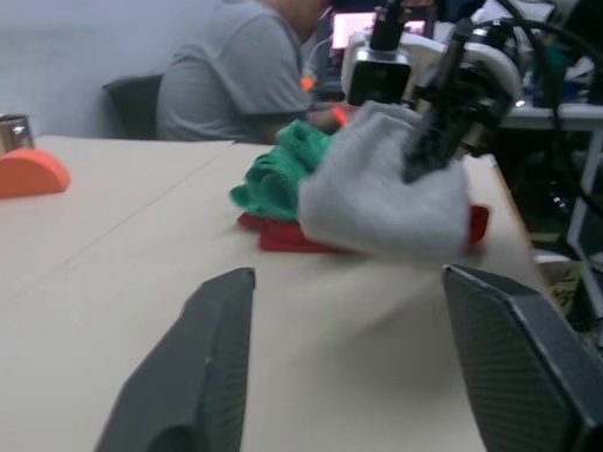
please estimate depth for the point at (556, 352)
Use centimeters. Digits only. 6.2
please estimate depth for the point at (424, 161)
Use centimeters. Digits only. 26.9
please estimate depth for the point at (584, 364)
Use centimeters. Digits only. 6.0
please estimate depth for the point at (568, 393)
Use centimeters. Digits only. 5.7
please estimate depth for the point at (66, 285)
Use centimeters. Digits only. 36.9
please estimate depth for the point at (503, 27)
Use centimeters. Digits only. 29.0
